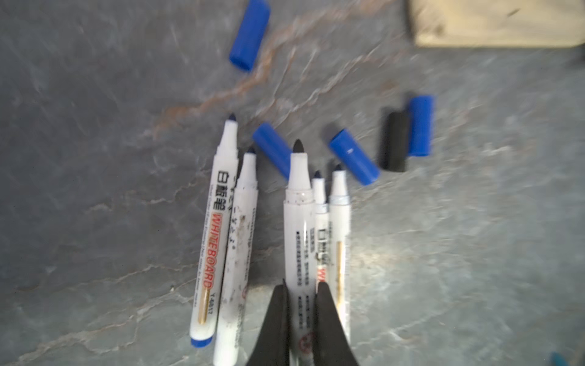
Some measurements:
Operator: Judge whether pixel (473, 13) lies more than 30 cm away from the camera.
[A] No
[B] Yes
Robot: [A] No
Operator: Which has the lower depth value, pixel (478, 218) or pixel (199, 74)?
[A] pixel (199, 74)
[B] pixel (478, 218)
Robot: [A] pixel (199, 74)
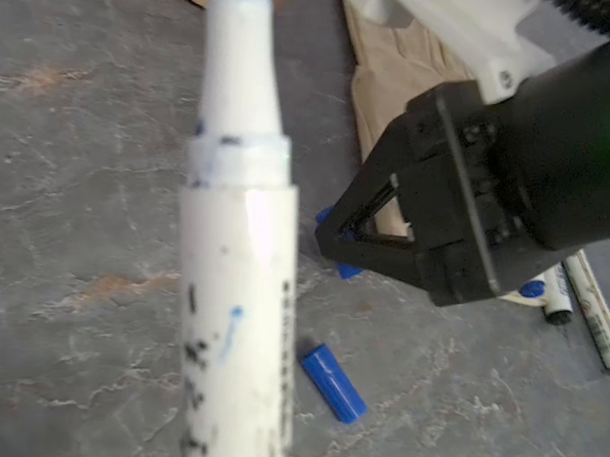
Operator: Judge whether pixel (139, 291) lies more than 50 cm away from the camera.
[A] Yes
[B] No
Robot: [B] No
Operator: Which has the lower depth value, pixel (125, 372) or pixel (11, 23)?
[A] pixel (125, 372)
[B] pixel (11, 23)
Robot: [A] pixel (125, 372)
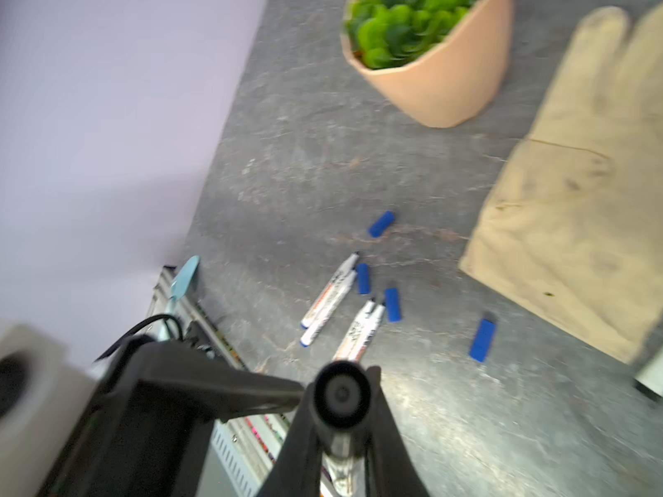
Operator: Judge whether pixel (406, 149) lies more than 16 cm away from the camera.
[A] No
[B] Yes
Robot: [B] Yes
Operator: Which has the lower depth value, pixel (530, 218) or pixel (641, 283)?
[A] pixel (530, 218)
[B] pixel (641, 283)
Robot: [B] pixel (641, 283)
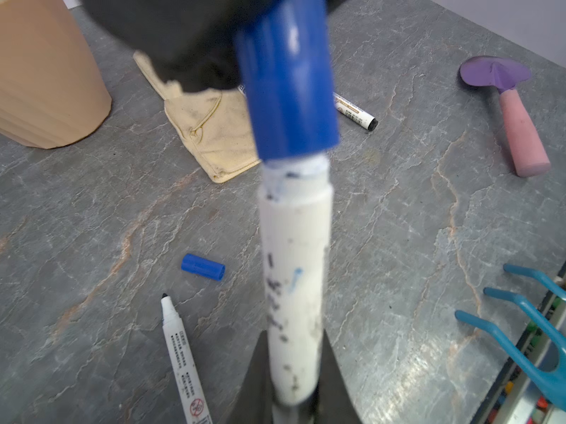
Operator: Judge whether pixel (19, 87) lies more than 9.9 cm away from the camera.
[A] No
[B] Yes
Robot: [B] Yes
Operator: Which has the lower depth value, pixel (386, 39) or pixel (32, 235)?
[A] pixel (32, 235)
[B] pixel (386, 39)
Robot: [A] pixel (32, 235)
